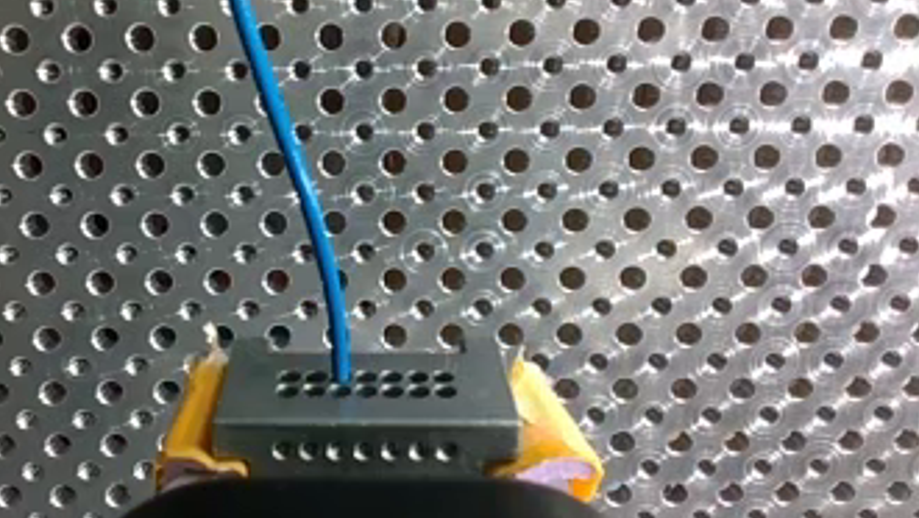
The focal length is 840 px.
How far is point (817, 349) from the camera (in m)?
0.288
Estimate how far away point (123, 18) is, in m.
0.265
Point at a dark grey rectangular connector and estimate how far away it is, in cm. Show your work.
Location: (421, 419)
Edges: (218, 407), (513, 407)
Span in pixels = 513 - 218 = 295 px
Real span ≈ 4.0 cm
Distance from the camera = focal length × real span / span in pixels = 840 × 4.0 / 295 = 11.4 cm
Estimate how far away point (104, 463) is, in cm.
30.3
